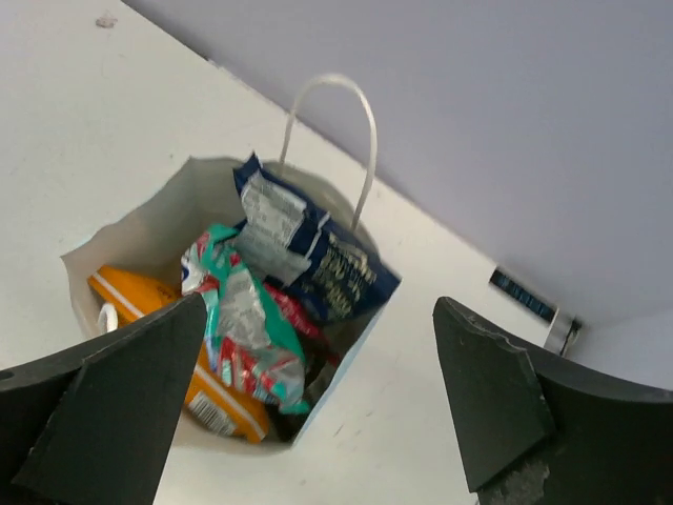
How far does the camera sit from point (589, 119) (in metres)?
0.391

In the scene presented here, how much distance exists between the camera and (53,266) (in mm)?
502

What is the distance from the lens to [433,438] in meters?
0.519

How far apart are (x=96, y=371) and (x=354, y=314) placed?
0.839ft

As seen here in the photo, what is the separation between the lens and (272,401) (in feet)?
0.849

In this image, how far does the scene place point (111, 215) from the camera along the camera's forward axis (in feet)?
1.770

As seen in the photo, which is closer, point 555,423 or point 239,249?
point 555,423

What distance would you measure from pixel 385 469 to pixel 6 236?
0.547 metres

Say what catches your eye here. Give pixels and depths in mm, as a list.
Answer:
- red wrapper (298,309): 348 mm
- teal packet (244,328): 286 mm
- dark blue packet (315,261): 309 mm
- orange chip bag (200,398): 290 mm

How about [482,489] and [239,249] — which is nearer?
[482,489]

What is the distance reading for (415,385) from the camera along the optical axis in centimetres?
53.9

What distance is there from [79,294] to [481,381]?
0.860ft

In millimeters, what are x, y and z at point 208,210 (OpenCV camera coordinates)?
(-117, -44, 375)

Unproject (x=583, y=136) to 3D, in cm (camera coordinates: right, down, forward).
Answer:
(24.6, -12.2, 40.7)

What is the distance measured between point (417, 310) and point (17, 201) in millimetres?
545

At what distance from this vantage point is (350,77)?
526 millimetres

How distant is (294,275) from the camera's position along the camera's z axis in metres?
0.328

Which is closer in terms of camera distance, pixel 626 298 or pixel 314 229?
pixel 314 229
